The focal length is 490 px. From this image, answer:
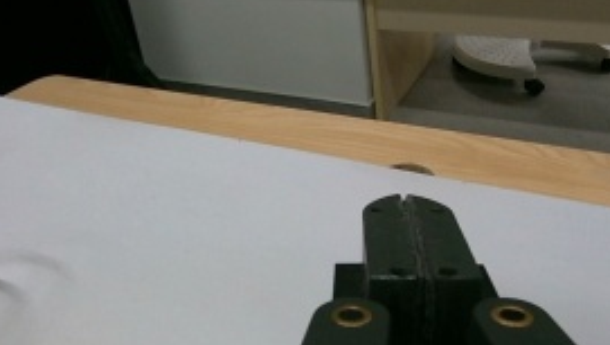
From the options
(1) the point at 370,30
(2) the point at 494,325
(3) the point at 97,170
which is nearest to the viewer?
(2) the point at 494,325

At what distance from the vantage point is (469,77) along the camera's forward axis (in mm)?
1741

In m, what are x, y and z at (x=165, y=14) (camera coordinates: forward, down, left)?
(1.681, -0.507, 0.444)

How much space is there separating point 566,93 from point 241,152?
1469 mm

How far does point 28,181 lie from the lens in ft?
1.432

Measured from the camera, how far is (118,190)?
0.403m

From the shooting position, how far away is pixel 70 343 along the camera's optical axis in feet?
0.921

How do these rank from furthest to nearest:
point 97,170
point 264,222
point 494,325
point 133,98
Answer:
point 133,98, point 97,170, point 264,222, point 494,325

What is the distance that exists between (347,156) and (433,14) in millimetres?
1035

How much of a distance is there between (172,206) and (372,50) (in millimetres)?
1180

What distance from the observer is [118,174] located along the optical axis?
0.422 m

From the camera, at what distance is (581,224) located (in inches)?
11.22

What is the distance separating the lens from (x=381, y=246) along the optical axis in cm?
8.8

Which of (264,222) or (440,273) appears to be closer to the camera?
(440,273)

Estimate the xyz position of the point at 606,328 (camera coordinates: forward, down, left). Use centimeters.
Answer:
(22.5, 7.8, -15.2)

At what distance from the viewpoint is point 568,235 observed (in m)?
0.280

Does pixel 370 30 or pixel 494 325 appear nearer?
pixel 494 325

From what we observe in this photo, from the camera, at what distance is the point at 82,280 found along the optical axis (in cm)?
32.3

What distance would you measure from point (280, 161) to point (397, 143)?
0.348 feet

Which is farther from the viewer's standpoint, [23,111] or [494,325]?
[23,111]

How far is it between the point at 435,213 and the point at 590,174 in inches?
12.11

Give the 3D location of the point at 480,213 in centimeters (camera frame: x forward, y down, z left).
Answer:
(31.0, 2.7, -11.6)

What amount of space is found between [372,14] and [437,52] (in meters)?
0.642
